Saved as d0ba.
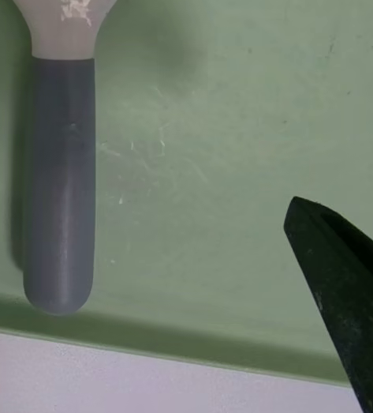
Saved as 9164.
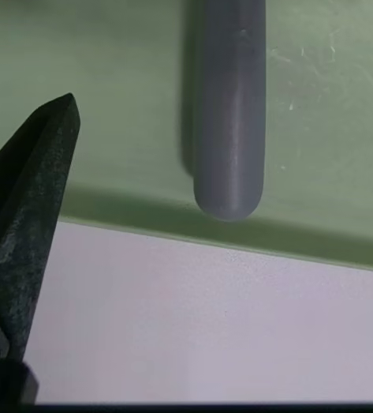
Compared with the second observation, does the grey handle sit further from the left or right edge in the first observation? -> Right.
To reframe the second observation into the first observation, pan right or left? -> Right.
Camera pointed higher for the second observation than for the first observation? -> No.
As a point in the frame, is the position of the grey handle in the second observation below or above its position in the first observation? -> Above.
